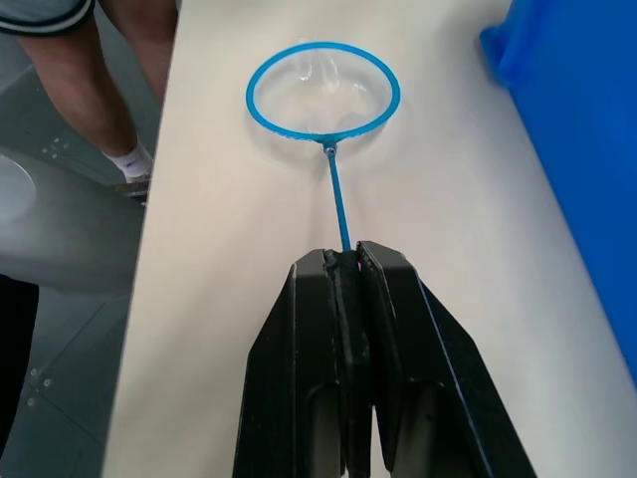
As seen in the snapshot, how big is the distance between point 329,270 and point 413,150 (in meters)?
0.122

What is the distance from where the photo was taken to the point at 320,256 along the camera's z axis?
0.084 m

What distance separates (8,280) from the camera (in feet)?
0.980

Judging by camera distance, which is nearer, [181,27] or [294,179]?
[294,179]

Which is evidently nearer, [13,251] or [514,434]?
[514,434]

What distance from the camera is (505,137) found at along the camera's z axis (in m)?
0.188

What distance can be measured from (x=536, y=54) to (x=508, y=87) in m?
0.028

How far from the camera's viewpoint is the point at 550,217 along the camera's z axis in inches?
6.66

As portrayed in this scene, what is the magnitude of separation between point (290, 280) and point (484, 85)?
7.14 inches

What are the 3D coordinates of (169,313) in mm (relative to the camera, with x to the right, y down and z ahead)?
(-59, 30, 154)

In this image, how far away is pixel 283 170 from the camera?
180 mm

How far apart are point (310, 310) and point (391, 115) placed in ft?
0.441

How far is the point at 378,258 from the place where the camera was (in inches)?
3.09

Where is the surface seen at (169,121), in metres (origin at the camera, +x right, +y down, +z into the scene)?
(-0.078, -0.059, 0.201)

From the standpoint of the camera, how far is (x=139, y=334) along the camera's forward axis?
0.495ft

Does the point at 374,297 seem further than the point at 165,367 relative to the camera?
No

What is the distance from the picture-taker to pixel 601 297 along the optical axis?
15.0 centimetres

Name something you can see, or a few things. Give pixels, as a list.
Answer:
- net (323, 92)
